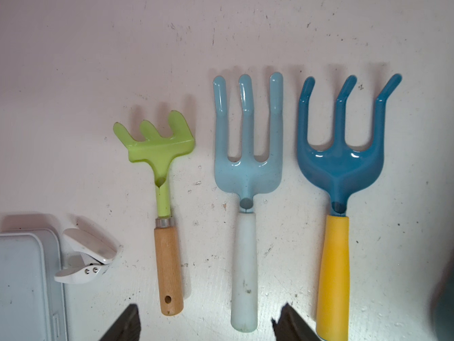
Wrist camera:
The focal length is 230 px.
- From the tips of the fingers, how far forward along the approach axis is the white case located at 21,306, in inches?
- approx. 4.0 inches
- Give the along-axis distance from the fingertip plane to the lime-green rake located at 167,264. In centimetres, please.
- approx. 10.4 centimetres
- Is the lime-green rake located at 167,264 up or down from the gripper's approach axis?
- down
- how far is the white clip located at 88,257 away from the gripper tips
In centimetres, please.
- approx. 18.8 centimetres
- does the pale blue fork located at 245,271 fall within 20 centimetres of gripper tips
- yes
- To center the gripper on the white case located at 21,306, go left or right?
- left
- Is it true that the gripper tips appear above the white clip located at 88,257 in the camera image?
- no
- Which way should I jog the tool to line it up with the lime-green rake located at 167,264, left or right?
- left
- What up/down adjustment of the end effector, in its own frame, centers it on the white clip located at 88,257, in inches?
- 3.1 inches down
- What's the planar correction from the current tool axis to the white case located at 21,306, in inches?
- 7.8 inches left and 5.0 inches down
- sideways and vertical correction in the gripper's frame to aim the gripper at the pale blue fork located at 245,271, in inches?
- 1.4 inches right and 2.6 inches down
